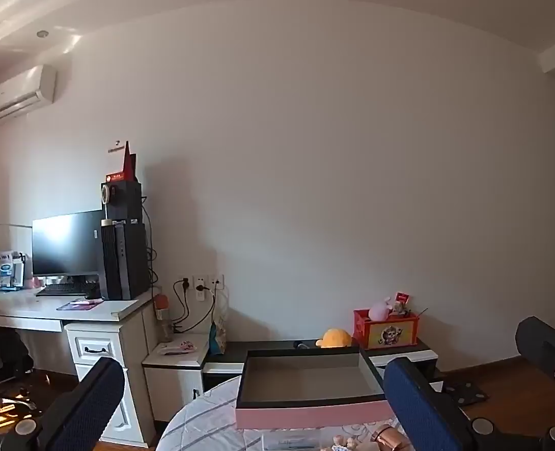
- From this vantage point, how far off is pixel (19,318)?
- 3.7 feet
- Kindly provide the distance between pixel (162,179) and pixel (19,318).
- 3.6 feet
- how far between pixel (493,188) and pixel (216,114)
- 6.2 feet
- Can you tell how far pixel (162,179) is from the camera?
- 5.6 feet
- So how far away from us is pixel (420,265) in this picture?
- 5.8 feet
- Is pixel (81,127) more than 10 feet from where the picture was taken?
- no
- How far are pixel (81,127) and pixel (134,159) from each other?
- 2.0 feet
